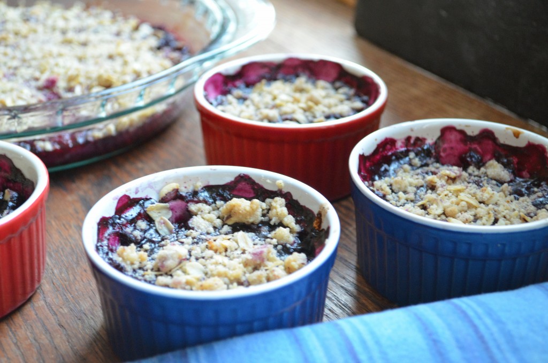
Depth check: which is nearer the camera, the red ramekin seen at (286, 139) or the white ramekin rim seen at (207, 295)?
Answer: white ramekin rim
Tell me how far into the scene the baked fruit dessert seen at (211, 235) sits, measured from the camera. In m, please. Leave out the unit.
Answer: 0.37
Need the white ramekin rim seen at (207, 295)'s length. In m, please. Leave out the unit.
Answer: 0.09
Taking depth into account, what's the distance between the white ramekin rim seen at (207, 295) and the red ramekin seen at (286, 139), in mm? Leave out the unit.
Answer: 128
